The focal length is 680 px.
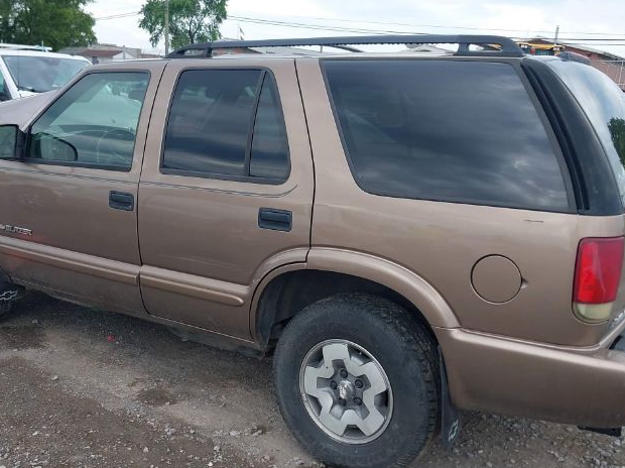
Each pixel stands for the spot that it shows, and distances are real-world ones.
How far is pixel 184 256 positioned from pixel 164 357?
1.16m

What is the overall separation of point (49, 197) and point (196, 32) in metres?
68.0

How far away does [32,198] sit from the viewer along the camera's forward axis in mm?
4035

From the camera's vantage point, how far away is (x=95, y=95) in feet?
13.1

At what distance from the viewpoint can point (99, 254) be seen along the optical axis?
12.5ft

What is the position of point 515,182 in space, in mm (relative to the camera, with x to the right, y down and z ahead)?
(765, -195, 2612)

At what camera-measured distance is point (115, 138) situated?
3.80m

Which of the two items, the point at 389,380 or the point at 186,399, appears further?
the point at 186,399

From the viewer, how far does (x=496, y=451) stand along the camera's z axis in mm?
3394

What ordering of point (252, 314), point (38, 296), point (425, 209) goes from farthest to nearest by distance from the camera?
point (38, 296), point (252, 314), point (425, 209)

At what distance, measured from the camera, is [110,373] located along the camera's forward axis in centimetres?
411

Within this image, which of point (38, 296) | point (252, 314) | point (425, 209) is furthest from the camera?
point (38, 296)

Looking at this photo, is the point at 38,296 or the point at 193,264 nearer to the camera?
the point at 193,264

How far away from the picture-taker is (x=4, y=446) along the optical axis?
3.26 meters

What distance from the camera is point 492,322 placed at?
2.65 m

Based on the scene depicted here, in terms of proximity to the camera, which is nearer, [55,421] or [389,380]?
[389,380]

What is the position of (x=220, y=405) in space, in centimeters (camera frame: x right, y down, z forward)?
(-51, 95, 375)

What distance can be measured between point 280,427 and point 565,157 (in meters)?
1.96

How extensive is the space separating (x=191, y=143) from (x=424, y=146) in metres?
1.26

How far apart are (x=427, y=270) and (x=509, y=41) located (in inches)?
40.0

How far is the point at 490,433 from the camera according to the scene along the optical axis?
3.55 meters

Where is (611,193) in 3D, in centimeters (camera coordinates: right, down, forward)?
(108, -15, 252)

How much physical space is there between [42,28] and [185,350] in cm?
4597
